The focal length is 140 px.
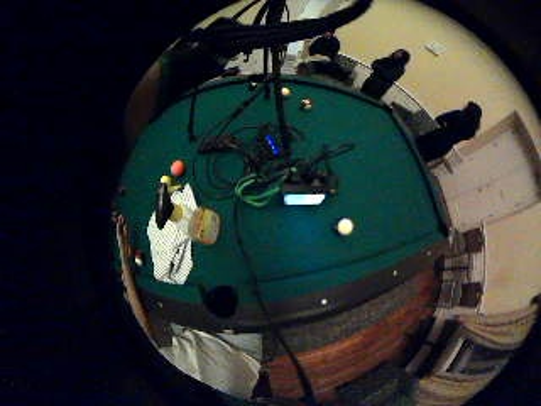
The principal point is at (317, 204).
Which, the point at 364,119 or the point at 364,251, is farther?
the point at 364,119

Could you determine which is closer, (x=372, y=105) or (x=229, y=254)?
(x=229, y=254)

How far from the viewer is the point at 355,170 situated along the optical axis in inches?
19.45

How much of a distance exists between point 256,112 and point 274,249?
21.94 inches

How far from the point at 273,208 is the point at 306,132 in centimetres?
32.7

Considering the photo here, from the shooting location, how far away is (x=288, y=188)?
1.008 ft

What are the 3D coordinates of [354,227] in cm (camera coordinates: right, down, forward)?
(11.6, 7.2, 42.2)

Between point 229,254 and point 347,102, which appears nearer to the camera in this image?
point 229,254

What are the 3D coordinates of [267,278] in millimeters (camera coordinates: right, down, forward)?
(-129, 193, 317)

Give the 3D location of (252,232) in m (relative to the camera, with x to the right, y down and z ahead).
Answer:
(-0.174, 0.075, 0.344)

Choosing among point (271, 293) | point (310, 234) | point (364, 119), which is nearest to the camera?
point (271, 293)

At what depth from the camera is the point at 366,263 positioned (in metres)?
0.352

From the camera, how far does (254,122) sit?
0.457 metres

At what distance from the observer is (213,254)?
0.962 ft

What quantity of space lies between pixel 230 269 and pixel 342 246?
12.78 inches

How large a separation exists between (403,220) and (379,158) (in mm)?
288

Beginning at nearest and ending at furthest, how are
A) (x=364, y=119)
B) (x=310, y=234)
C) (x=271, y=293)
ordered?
(x=271, y=293), (x=310, y=234), (x=364, y=119)

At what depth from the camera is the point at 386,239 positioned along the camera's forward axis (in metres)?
0.440

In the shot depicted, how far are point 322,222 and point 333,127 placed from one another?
0.418 metres

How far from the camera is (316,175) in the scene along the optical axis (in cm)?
32.7

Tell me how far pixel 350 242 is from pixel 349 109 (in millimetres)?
690

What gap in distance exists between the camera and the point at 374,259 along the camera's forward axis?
36.1cm

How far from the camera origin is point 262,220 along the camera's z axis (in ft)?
1.185
